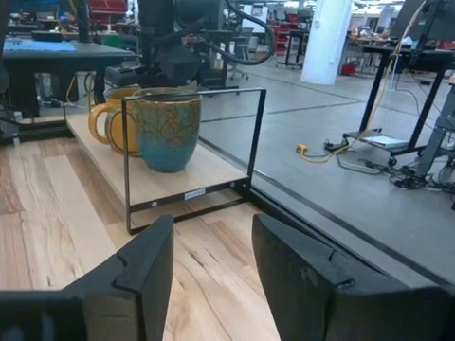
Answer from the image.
If you push the black frame bar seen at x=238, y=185 sideways from its left side, as seen from the camera, does it move toward the gripper or away from the gripper? away from the gripper
Suppose the black frame bar is slid to the right in the camera's view while the gripper stays still. Relative to the gripper, is the black frame bar moving toward it or away from it? away from it
